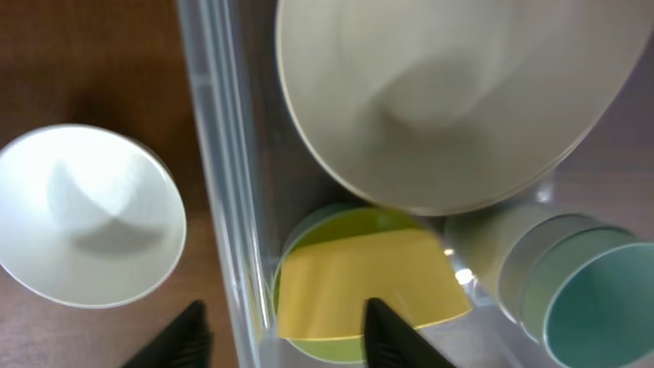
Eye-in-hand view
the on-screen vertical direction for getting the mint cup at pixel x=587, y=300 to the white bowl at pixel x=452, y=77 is up
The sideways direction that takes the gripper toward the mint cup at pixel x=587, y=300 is right.
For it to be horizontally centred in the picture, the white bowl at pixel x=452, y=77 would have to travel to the left.
